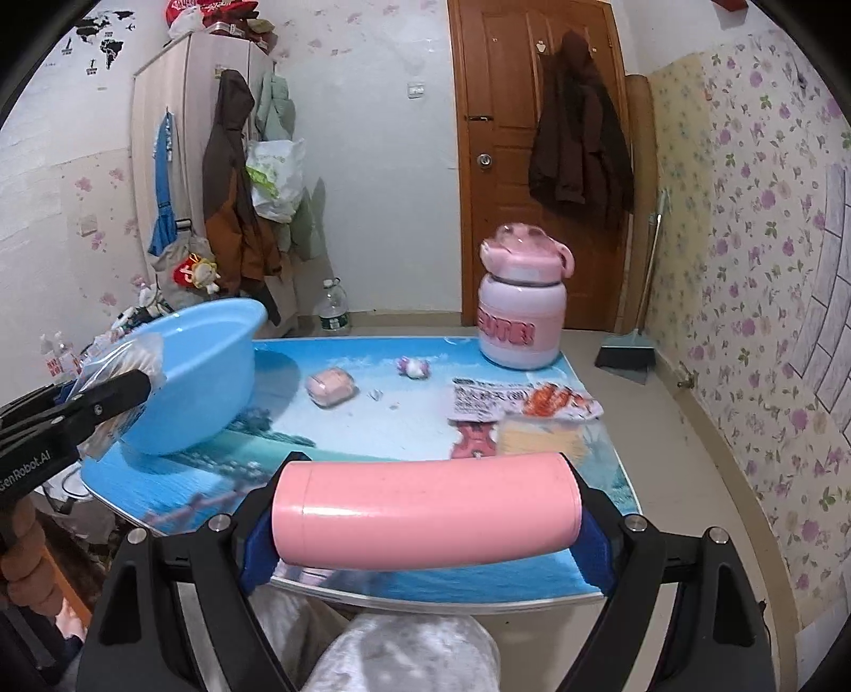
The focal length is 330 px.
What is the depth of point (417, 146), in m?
1.34
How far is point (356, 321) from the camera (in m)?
1.83
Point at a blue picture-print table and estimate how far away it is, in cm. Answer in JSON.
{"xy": [372, 426], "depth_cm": 29.5}
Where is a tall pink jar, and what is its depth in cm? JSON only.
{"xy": [521, 319], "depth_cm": 33.4}
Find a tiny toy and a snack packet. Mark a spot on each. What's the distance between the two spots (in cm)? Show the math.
Tiny toy: pixel (414, 367), depth: about 36.0 cm
Snack packet: pixel (532, 402), depth: about 30.0 cm
Gap in the image plane: about 12.0 cm
Depth gap = 36.0 - 30.0 = 6.0 cm
Straight-line distance = sqrt(gap in the image plane^2 + depth gap^2) = sqrt(12.0^2 + 6.0^2) = 13.4 cm
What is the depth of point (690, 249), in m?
0.95
